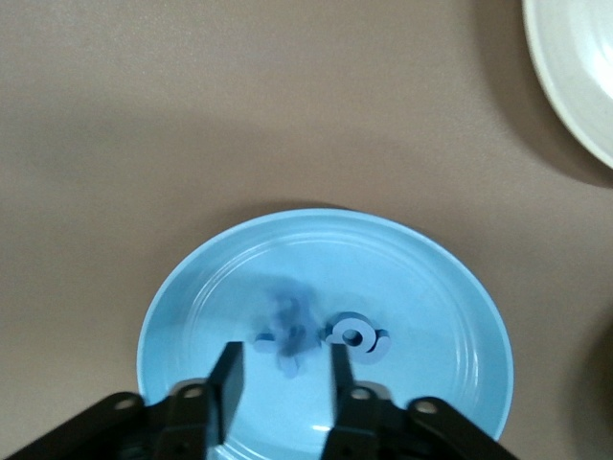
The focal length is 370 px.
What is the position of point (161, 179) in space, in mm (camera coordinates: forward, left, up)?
(196, 78, 29)

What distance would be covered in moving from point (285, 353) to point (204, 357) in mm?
48

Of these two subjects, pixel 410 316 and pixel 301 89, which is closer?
pixel 301 89

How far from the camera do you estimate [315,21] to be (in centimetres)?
17.2

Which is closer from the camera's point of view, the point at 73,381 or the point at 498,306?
the point at 498,306

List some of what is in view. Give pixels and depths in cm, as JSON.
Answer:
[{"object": "blurred blue letter", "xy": [287, 332], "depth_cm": 20.6}, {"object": "plate", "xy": [211, 287], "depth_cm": 19.9}]

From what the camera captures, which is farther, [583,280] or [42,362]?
[42,362]

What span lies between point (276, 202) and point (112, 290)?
111 millimetres

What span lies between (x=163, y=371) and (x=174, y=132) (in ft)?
0.425

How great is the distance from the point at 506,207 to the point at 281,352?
0.468ft

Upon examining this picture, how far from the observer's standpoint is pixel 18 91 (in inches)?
7.40

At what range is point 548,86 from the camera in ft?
0.490

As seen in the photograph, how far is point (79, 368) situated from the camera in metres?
0.231

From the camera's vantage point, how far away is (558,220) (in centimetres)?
19.0

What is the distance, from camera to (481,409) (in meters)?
0.199

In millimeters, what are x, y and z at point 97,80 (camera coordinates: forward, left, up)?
(185, 106, 77)

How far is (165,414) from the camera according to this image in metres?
0.112

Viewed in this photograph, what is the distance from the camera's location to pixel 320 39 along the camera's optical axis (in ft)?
0.571
